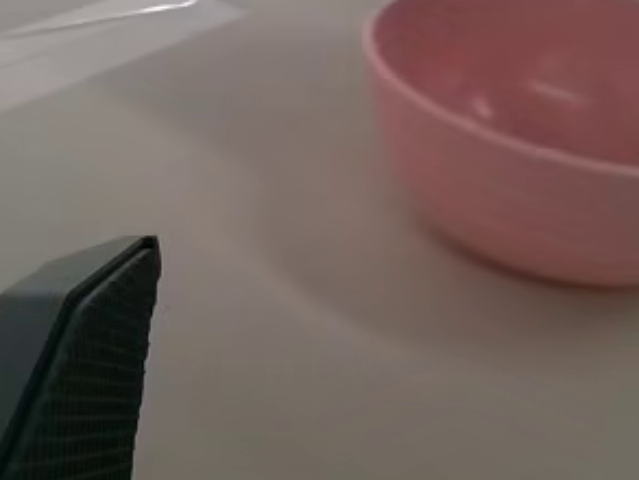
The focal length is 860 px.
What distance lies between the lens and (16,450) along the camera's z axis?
0.209 feet

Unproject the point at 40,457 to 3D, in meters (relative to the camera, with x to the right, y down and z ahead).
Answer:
(-0.021, 0.016, 0.066)

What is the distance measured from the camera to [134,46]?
14.55 inches

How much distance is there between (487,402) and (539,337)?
0.030 m

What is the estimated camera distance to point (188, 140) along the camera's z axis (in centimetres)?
30.5

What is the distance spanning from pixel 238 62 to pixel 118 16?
0.074m

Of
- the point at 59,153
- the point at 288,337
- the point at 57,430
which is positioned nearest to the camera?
the point at 57,430

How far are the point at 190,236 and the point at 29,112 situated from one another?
0.100 m

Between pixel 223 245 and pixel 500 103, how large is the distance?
0.118m

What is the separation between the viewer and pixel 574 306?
0.239m

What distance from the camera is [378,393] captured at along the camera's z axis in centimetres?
21.0

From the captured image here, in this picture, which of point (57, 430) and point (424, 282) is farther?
point (424, 282)

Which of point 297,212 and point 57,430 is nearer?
point 57,430

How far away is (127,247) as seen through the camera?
0.097 meters

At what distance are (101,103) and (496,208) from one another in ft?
0.546

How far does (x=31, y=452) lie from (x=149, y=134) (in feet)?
0.824

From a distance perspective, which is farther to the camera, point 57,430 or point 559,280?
point 559,280

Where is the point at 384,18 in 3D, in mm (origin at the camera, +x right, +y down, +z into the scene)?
(21, -70, 269)

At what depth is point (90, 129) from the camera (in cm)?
30.8

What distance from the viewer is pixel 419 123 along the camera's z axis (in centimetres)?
22.5

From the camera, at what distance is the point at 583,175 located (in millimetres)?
202

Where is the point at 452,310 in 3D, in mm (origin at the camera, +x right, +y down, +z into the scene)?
(36, 19, 237)

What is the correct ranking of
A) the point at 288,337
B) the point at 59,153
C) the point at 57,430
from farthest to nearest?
the point at 59,153, the point at 288,337, the point at 57,430
